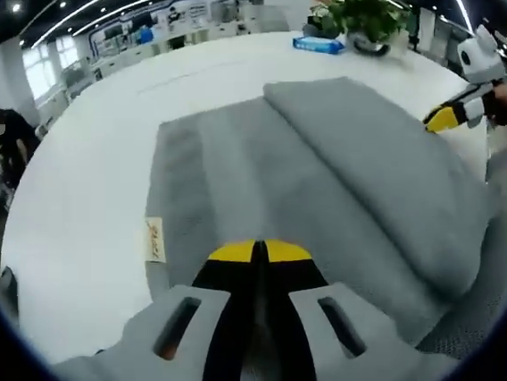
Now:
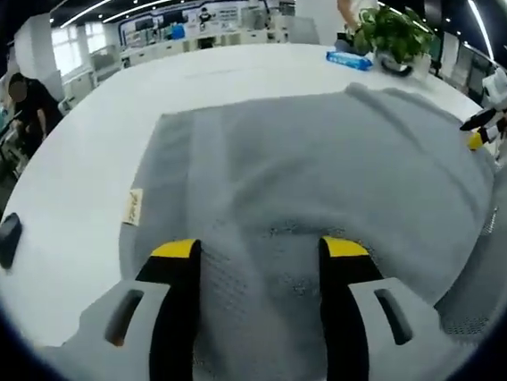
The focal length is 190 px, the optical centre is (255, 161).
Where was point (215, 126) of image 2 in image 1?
[156, 154]
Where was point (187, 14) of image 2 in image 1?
[157, 16]
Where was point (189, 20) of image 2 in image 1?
[159, 21]
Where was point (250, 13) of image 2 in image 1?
[219, 7]
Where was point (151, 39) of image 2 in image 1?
[122, 46]
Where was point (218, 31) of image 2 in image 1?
[187, 29]
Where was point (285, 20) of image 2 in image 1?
[253, 9]
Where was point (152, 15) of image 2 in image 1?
[121, 21]
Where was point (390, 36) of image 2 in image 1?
[362, 15]
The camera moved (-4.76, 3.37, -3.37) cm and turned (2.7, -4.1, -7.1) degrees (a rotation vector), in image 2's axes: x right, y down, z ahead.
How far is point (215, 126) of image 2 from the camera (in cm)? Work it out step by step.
Match in image 1: (156, 154)
Lens distortion: too large to triangulate
Estimated depth ≈ 24.0 cm
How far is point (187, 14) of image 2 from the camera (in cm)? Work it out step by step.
Match in image 1: (157, 16)
Lens distortion: too large to triangulate
Estimated depth ≈ 407.1 cm
